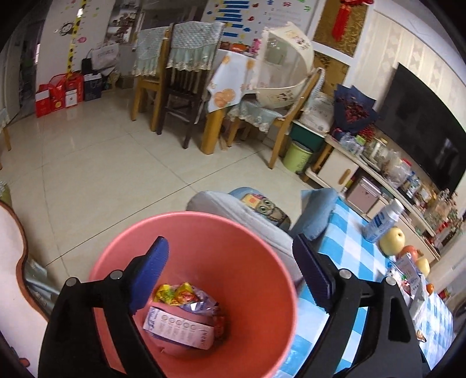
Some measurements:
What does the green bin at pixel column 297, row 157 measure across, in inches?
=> Just about 7.8in.
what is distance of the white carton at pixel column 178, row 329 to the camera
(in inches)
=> Around 9.6in.
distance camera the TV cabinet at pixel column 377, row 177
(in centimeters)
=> About 102.6cm.
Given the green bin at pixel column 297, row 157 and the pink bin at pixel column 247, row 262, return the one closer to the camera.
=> It looks like the pink bin is nearer.
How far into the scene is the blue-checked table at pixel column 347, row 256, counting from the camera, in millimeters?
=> Estimated at 301mm.
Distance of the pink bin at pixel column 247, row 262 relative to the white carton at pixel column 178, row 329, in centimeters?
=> My estimate is 20.4cm.
